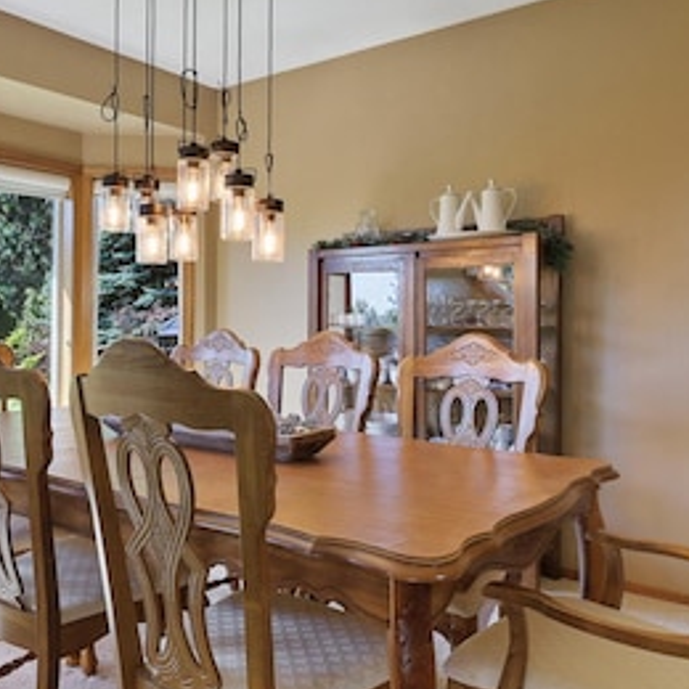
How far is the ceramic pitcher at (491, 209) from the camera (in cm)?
348.0
